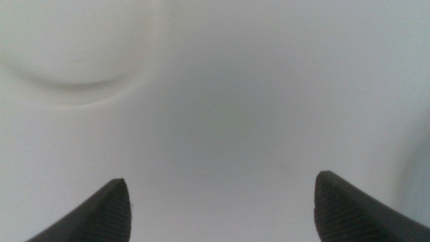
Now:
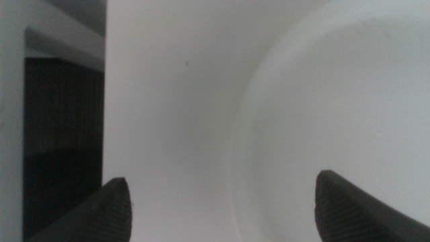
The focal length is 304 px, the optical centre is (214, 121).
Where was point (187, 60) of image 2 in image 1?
out of view
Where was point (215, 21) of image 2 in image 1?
out of view
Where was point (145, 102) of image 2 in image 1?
out of view
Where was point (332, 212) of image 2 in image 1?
on the gripper
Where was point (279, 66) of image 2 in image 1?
out of view
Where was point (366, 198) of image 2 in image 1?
on the gripper
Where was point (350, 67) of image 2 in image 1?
out of view
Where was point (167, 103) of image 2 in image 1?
out of view
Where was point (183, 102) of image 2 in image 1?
out of view
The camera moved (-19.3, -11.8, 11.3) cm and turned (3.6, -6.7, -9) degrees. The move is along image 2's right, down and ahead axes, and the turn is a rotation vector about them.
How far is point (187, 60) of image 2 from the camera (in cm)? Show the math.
In image 1: out of view, so can't triangulate
Estimated depth ≈ 18.9 cm
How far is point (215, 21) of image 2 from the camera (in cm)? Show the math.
In image 1: out of view, so can't triangulate
Estimated depth ≈ 18.8 cm
